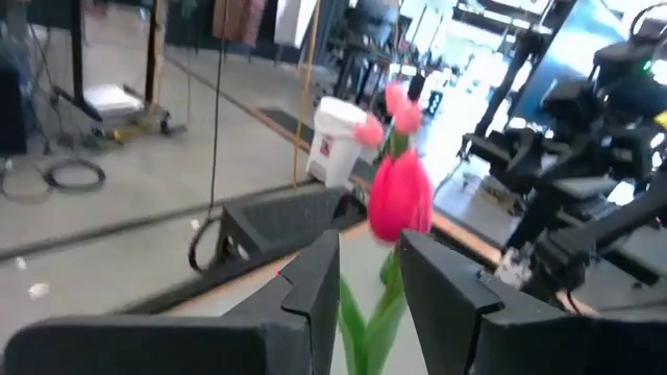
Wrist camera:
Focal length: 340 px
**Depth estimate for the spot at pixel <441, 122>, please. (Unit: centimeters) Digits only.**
517

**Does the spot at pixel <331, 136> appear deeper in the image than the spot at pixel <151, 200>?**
Yes

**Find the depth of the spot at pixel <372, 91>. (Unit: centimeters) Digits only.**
485

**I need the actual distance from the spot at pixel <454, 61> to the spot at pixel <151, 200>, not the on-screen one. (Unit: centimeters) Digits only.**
446

